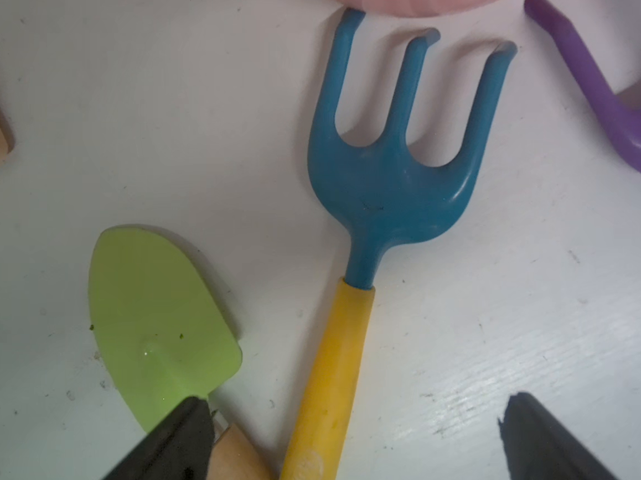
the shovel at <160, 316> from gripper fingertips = 5.1 inches
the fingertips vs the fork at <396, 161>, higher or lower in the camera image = Lower
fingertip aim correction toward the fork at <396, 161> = Right 0.6 inches and up 1.4 inches
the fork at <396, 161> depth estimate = 5.9 inches
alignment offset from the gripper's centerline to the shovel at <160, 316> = Left 3.8 inches and down 1.6 inches
